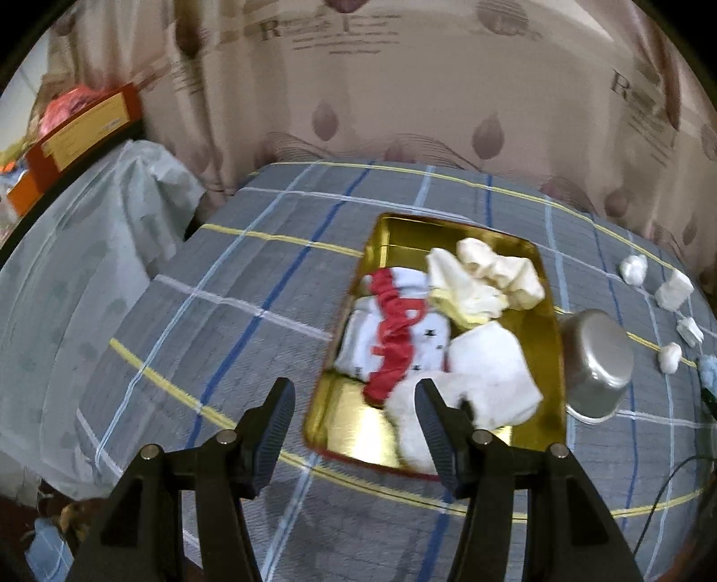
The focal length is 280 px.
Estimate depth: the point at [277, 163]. 48.7 centimetres
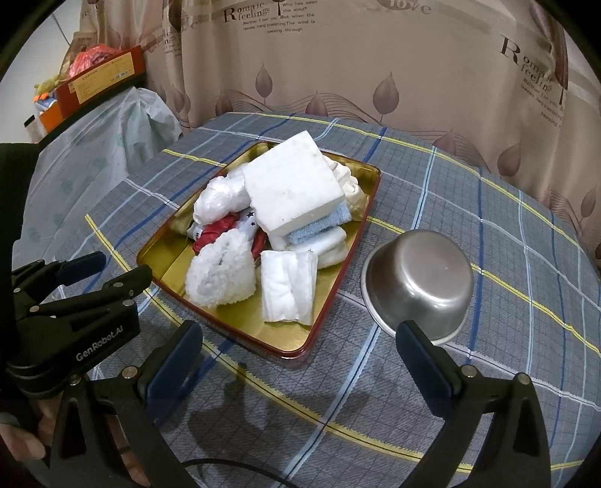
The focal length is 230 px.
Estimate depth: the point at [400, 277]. 17.7 centimetres
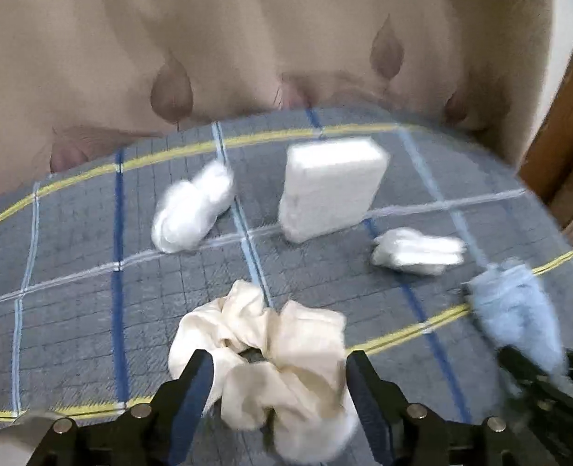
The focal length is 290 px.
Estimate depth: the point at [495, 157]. 35.7 centimetres
